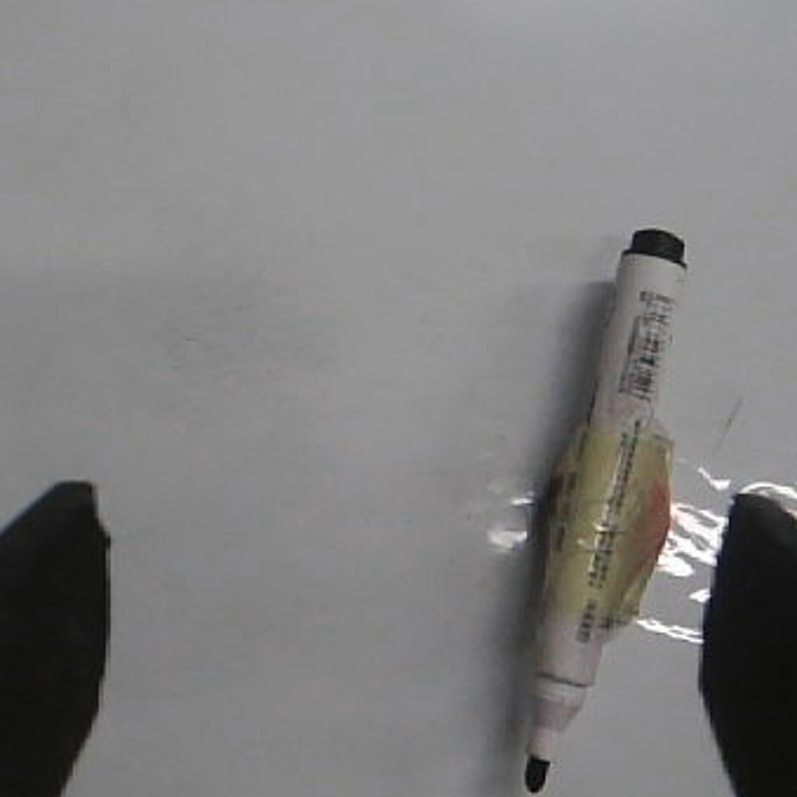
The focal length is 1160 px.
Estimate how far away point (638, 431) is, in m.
0.266
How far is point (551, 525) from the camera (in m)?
0.273
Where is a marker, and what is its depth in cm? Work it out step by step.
Pixel: (612, 499)
Edges: (591, 684), (642, 231)
Apparent span = sqrt((642 - 591)**2 + (684 - 231)**2) = 456 px
Actual span ~ 10.3 cm
Depth = focal length * actual span / apparent span = 1160 * 10.3 / 456 = 26.2 cm
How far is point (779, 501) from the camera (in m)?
0.291
